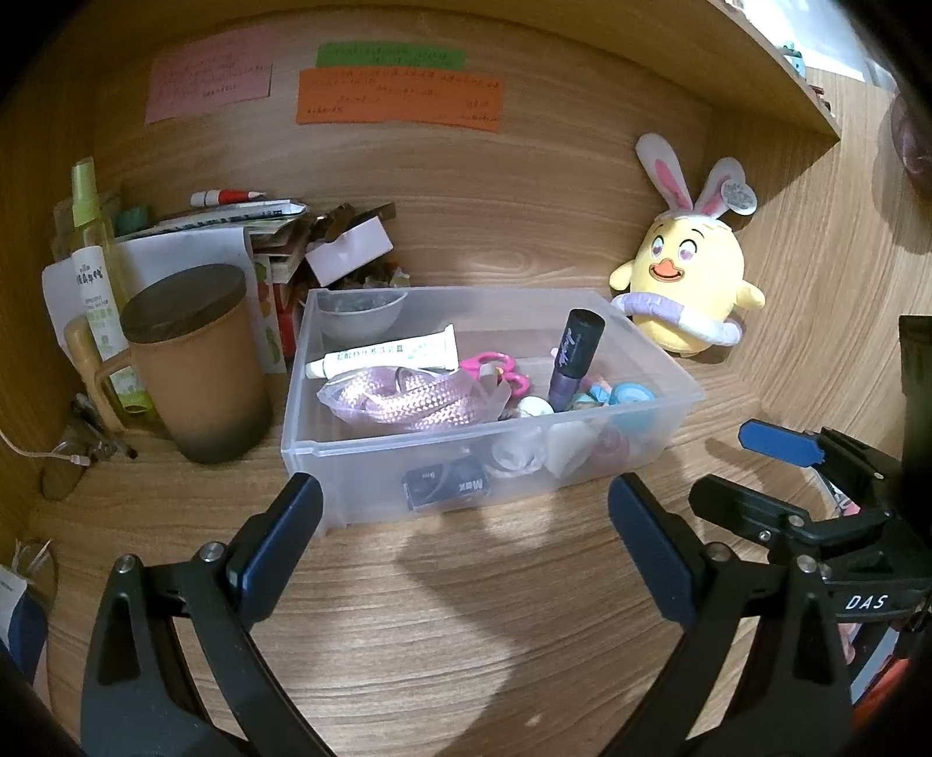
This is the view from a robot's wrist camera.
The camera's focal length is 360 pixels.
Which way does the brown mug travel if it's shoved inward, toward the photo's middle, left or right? right
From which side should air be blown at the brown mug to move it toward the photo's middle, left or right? left
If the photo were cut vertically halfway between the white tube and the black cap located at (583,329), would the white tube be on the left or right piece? left
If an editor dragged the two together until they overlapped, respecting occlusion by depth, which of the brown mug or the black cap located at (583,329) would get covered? the black cap
